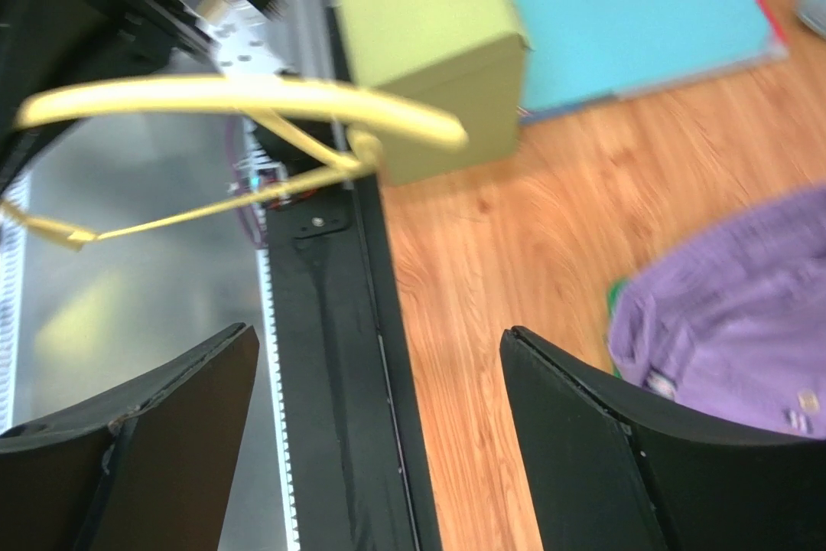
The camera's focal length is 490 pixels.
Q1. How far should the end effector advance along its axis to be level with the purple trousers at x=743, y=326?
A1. That'd be 0.143 metres.

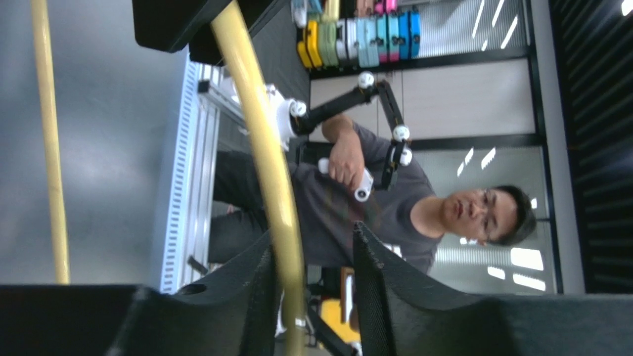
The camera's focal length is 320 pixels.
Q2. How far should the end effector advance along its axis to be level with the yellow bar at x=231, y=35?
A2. That'd be 0.007 metres.

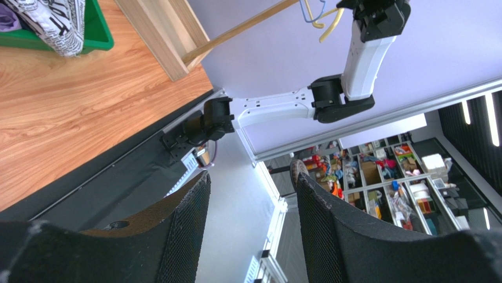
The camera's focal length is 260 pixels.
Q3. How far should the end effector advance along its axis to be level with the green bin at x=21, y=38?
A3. That'd be 0.240 metres.

